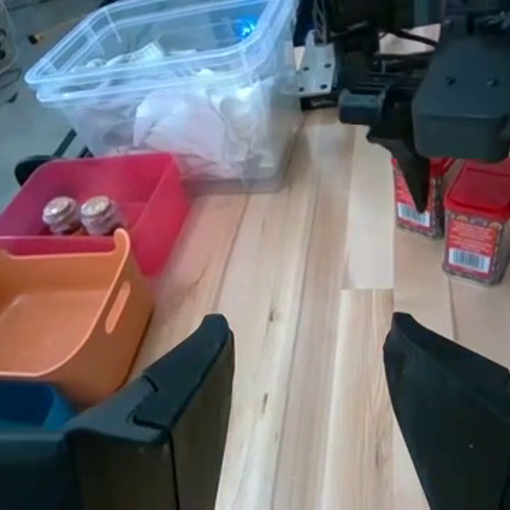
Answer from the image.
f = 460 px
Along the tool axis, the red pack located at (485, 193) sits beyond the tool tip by 22.7 centimetres.
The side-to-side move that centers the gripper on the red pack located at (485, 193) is 14.7 centimetres to the right.
